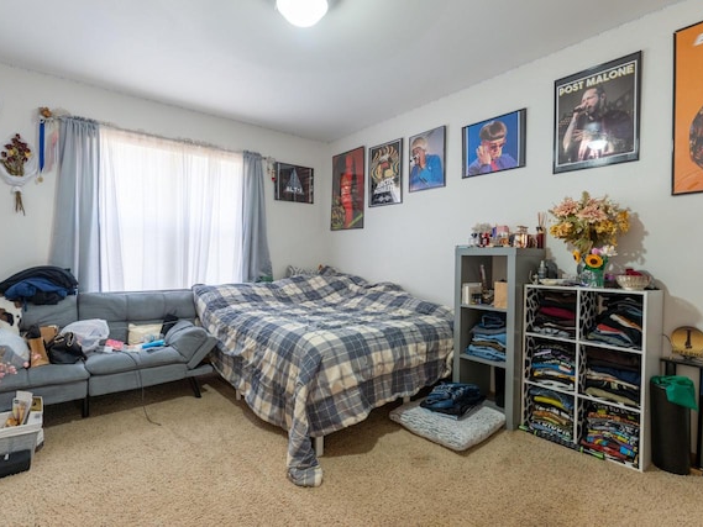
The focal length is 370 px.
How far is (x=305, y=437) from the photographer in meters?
1.96

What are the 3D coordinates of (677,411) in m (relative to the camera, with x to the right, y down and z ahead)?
(1.72, 0.78, 2.00)

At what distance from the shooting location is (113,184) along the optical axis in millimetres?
3318

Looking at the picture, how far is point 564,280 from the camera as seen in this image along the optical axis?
2.44 metres

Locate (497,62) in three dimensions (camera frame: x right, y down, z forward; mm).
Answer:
(1106, -1531, 2838)

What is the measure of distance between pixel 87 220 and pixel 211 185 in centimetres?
119

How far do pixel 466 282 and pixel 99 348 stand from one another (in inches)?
112

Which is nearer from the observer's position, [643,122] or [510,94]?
[643,122]

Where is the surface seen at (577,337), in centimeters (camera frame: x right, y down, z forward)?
(137, 45, 227)

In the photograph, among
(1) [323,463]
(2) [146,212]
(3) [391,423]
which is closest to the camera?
(1) [323,463]

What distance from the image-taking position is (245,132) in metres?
4.10

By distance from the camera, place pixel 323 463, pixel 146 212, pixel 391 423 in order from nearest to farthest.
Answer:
pixel 323 463 → pixel 391 423 → pixel 146 212

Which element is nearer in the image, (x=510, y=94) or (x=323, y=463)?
(x=323, y=463)

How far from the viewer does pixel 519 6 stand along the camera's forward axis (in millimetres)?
2206

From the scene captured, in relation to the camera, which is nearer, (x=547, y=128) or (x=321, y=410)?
(x=321, y=410)

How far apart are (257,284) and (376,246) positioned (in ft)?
4.43

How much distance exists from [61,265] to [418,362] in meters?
3.00

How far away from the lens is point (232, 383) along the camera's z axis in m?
2.83

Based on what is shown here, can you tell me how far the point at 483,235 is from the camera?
2845mm

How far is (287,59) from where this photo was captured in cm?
275

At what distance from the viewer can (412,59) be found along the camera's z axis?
2770mm

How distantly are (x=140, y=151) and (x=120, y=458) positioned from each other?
2699 millimetres

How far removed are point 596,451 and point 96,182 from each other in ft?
13.9
